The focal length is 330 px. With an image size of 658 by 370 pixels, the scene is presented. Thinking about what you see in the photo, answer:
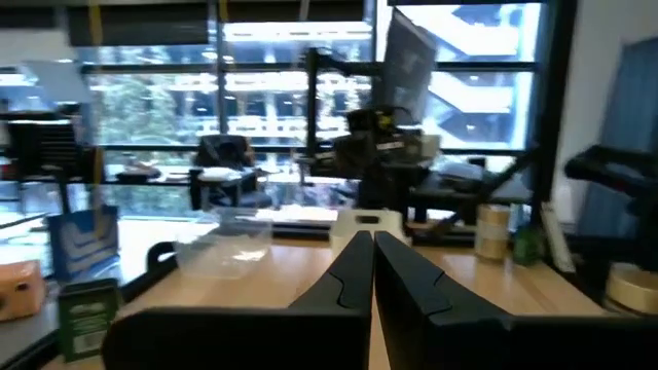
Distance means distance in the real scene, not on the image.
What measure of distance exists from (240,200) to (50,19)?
9.345ft

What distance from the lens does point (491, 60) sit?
3160 mm

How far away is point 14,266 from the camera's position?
2108 millimetres

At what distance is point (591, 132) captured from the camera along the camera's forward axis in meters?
2.527

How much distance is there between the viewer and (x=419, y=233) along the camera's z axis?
2.477 feet

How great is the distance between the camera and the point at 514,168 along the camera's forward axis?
71.9cm

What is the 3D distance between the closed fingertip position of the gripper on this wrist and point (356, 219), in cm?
59.4

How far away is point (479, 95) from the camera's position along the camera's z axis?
3.234 metres

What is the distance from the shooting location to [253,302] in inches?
19.99

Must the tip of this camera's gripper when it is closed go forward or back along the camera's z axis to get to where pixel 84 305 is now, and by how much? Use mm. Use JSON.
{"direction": "forward", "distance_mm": 268}

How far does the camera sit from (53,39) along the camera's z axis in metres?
3.325

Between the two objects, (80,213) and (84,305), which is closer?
(84,305)

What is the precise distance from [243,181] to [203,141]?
1.026m

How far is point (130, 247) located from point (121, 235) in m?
0.247

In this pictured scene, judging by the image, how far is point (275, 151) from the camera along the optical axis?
3.385m

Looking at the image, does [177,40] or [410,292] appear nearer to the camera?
[410,292]

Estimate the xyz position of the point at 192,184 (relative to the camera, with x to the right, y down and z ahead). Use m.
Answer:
(-0.931, -0.028, 2.219)

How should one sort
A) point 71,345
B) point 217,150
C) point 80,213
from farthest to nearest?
1. point 217,150
2. point 80,213
3. point 71,345

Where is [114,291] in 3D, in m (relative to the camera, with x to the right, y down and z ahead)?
(-0.258, 0.122, 0.392)

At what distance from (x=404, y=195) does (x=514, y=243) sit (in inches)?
17.10

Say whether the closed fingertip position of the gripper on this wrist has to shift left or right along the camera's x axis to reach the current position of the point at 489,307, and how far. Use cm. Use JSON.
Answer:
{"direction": "right", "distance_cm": 1.9}

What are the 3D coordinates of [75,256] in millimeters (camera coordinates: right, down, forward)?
(-1932, 511, 2481)

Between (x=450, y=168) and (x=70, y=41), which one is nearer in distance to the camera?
(x=450, y=168)

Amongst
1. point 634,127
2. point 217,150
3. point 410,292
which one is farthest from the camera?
point 217,150

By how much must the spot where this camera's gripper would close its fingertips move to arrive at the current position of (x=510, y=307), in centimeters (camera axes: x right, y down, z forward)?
(25.7, 15.9, 38.4)

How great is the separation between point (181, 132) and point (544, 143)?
3.400m

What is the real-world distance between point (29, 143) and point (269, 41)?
2069 millimetres
